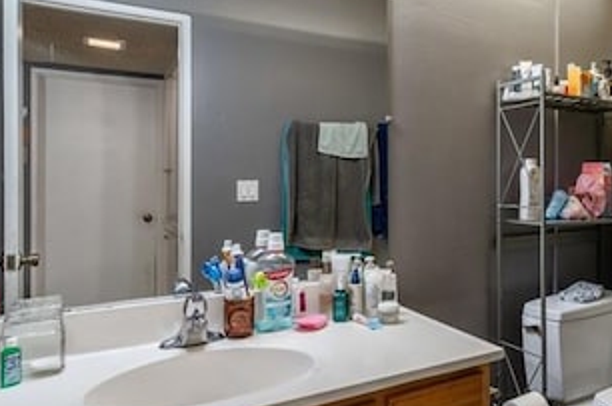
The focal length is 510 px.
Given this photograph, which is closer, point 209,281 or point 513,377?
point 209,281

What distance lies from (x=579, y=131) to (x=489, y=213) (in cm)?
61

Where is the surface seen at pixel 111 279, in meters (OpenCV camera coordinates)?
(-0.46, 0.19, 1.47)

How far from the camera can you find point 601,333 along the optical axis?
5.60 ft

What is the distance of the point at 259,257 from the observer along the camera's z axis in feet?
5.07

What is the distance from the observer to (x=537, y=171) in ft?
5.58

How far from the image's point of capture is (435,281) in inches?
70.0

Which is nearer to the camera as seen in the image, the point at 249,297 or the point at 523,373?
the point at 249,297

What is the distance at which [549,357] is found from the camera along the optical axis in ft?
5.51

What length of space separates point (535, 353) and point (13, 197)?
1619mm

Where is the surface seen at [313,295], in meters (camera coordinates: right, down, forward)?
(0.04, 0.27, 1.58)

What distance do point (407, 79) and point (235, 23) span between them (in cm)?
57

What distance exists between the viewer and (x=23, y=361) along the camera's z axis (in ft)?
4.15

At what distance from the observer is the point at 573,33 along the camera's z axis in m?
1.95

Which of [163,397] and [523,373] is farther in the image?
[523,373]

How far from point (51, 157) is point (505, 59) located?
148 centimetres

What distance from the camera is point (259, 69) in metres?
1.57

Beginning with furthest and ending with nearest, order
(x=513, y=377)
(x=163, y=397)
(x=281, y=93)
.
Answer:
(x=513, y=377)
(x=281, y=93)
(x=163, y=397)

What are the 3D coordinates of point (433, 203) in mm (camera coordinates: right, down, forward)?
(457, -1, 1763)

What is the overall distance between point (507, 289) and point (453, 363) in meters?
0.87

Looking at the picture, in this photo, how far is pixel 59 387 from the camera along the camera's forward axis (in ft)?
3.96

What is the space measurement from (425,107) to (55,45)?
1045 millimetres

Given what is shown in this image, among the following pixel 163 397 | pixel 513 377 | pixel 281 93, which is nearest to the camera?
pixel 163 397
